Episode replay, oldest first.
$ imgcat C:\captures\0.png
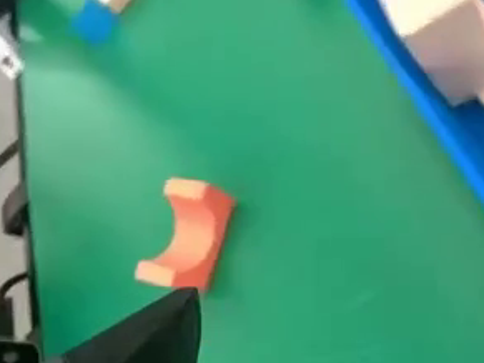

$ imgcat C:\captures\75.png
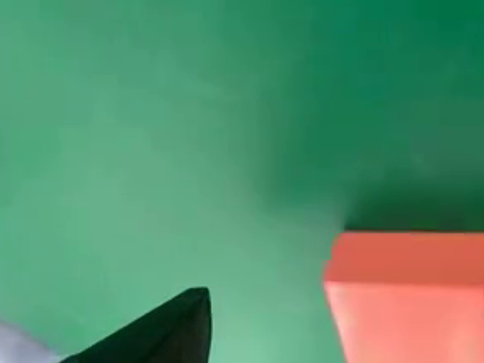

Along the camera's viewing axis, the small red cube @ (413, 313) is 9.5 cm out.
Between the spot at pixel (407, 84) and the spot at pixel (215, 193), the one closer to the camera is the spot at pixel (407, 84).
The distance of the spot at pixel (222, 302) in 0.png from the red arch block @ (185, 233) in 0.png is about 4.6 cm.
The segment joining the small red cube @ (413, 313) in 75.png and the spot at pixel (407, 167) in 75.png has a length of 2.7 cm.
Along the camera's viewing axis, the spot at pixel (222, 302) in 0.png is 29.9 cm out.
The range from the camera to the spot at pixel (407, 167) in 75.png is 9.7 cm.
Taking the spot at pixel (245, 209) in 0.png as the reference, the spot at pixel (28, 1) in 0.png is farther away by 26.4 cm.
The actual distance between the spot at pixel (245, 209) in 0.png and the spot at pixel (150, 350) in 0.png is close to 23.2 cm.
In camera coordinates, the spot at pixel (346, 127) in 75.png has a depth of 9.8 cm.
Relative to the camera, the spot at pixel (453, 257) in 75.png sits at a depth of 9.4 cm.
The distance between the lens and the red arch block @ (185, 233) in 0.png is 31.6 cm.
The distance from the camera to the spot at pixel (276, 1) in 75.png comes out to 9.1 cm.
